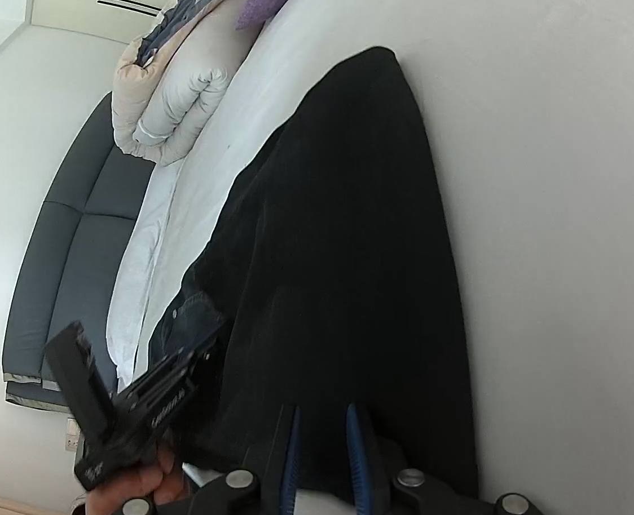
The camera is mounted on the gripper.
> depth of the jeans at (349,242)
About 15.0 cm.
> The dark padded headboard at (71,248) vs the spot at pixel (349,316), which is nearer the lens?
The spot at pixel (349,316).
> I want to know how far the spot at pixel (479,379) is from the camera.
About 9.9 cm.
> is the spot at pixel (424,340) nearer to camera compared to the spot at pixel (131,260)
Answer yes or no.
Yes.
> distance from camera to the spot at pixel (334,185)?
About 16.9 cm.
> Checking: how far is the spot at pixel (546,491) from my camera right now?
About 6.4 cm.
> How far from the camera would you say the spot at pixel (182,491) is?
About 21.5 cm.
